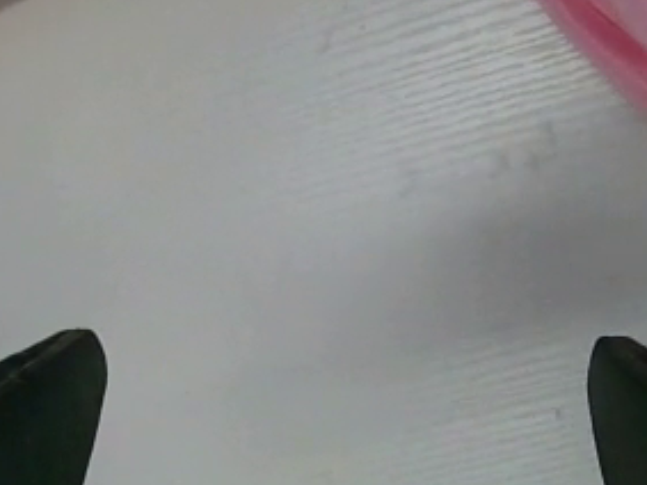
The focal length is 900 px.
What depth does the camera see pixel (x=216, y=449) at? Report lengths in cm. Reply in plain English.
The estimated depth of pixel (x=216, y=449) from the camera is 32.7 cm.
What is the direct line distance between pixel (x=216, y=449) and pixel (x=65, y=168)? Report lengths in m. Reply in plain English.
The distance of pixel (x=216, y=449) from pixel (x=65, y=168) is about 0.116 m.
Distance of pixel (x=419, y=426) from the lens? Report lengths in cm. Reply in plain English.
The z-distance from the camera to pixel (x=419, y=426) is 30.1 cm.
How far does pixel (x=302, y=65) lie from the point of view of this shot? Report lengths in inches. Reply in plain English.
Pixel (x=302, y=65) is at a depth of 11.6 in.
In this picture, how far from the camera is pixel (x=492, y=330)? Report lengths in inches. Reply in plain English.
Along the camera's viewing axis, pixel (x=492, y=330) is 11.3 in out.
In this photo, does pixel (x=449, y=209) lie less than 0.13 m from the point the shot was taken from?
no
